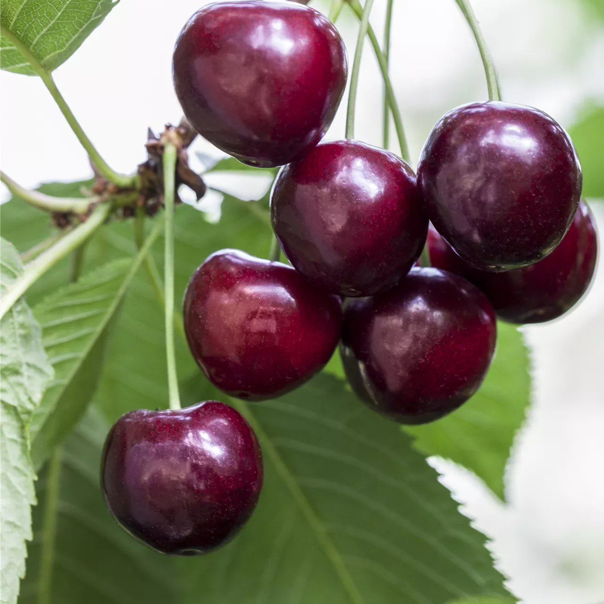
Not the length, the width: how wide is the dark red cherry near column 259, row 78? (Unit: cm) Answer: Around 2.4 centimeters
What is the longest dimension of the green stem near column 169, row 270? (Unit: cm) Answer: Around 4.3 centimeters
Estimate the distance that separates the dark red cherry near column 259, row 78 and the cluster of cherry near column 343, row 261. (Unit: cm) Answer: Around 2.9 centimeters
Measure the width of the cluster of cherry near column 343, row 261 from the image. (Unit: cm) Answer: Around 8.1 centimeters
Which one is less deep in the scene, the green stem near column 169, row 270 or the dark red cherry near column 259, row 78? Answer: The dark red cherry
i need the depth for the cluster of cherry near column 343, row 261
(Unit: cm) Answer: Around 16.9 centimeters
